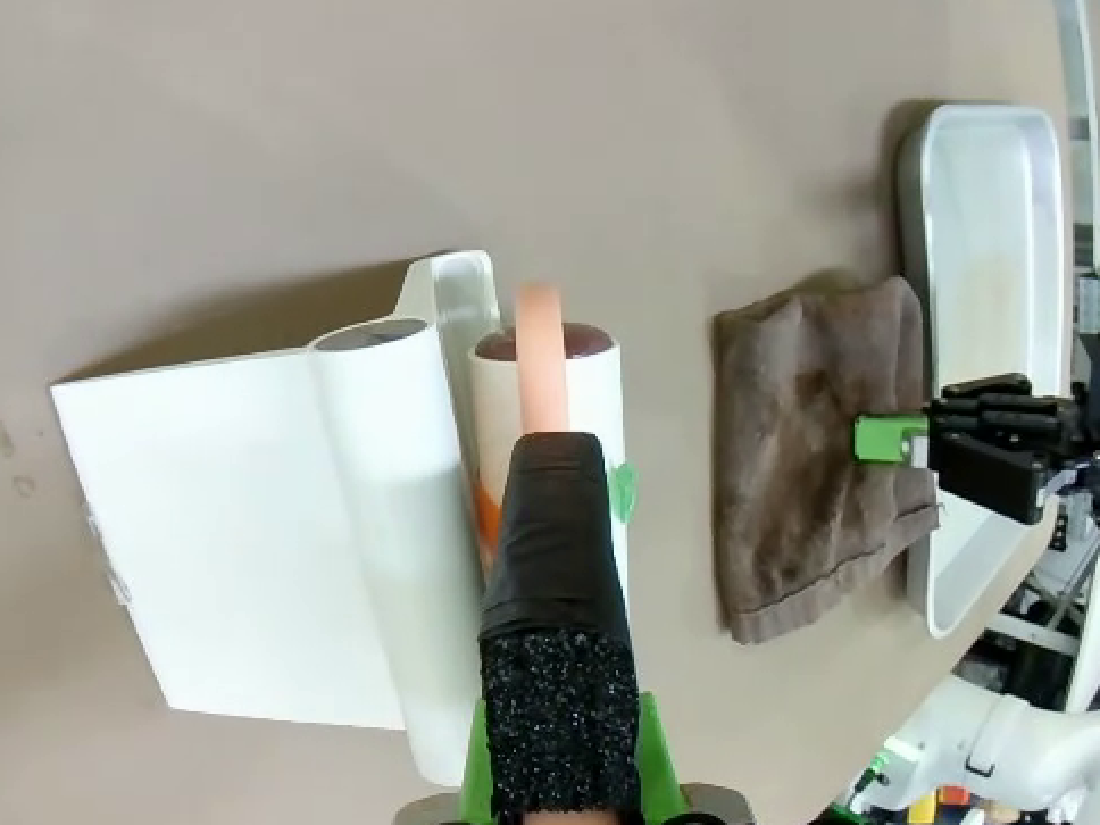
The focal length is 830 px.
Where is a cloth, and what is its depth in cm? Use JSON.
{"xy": [812, 523], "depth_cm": 39.5}
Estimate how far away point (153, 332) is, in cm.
20.7
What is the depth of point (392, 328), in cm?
15.8
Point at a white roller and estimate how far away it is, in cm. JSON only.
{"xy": [378, 371], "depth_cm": 14.8}
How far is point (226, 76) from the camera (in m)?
0.201
